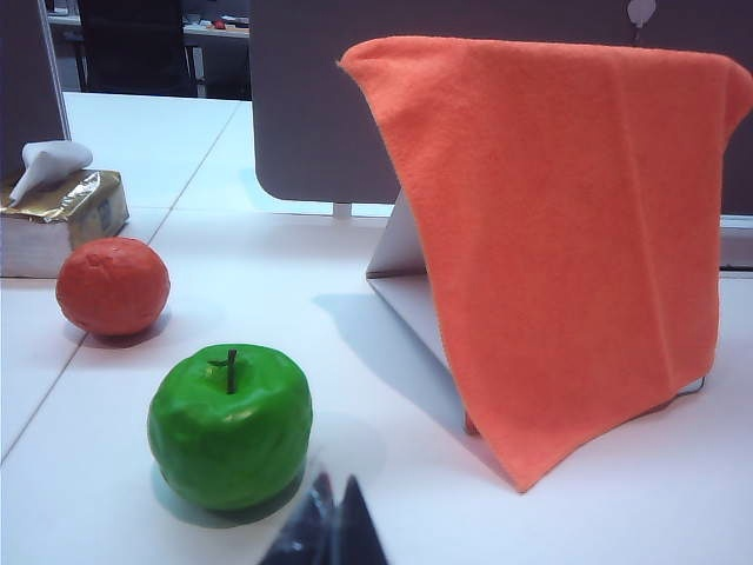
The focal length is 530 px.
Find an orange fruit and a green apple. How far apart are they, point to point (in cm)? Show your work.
Orange fruit: at (113, 286), depth ≈ 36.2 cm
Green apple: at (231, 427), depth ≈ 24.3 cm
Difference across the image ≈ 13.0 cm
Depth difference = 36.2 - 24.3 = 11.9 cm
Straight-line distance = sqrt(difference across the image^2 + depth difference^2) = sqrt(13.0^2 + 11.9^2) = 17.6 cm
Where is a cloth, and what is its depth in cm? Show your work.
Pixel: (565, 236)
Opposite edges: (525, 491), (548, 43)
Size in pixels = sqrt((548 - 525)^2 + (491 - 43)^2) = 449 px
Physical size ≈ 25.6 cm
Distance from the camera = focal length * physical size / size in pixels = 530 * 25.6 / 449 = 30.2 cm
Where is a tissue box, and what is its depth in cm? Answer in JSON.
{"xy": [65, 213], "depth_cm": 45.1}
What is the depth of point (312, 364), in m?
0.391
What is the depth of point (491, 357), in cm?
31.6
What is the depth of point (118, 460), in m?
0.298
